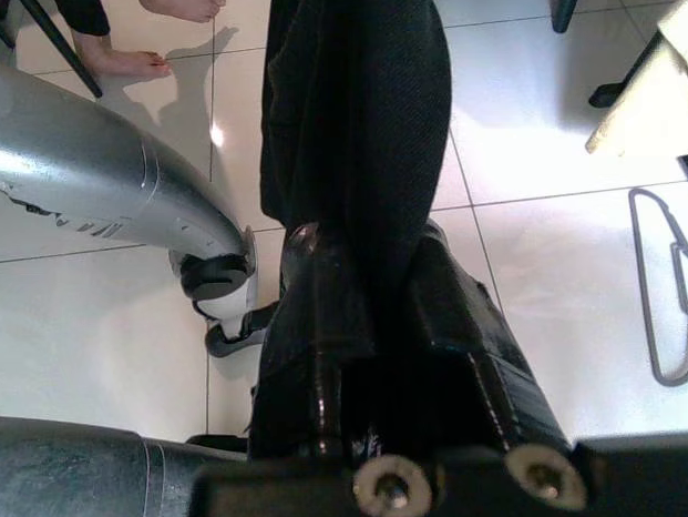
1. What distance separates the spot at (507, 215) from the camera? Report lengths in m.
roughly 0.901 m
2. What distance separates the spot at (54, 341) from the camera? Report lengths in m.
roughly 0.818 m
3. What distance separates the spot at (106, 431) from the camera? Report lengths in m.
roughly 0.265 m
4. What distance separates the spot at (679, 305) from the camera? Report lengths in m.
roughly 0.789 m
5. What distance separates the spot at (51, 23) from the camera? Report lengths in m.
roughly 0.953 m
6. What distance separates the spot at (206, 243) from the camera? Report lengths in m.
roughly 0.438 m
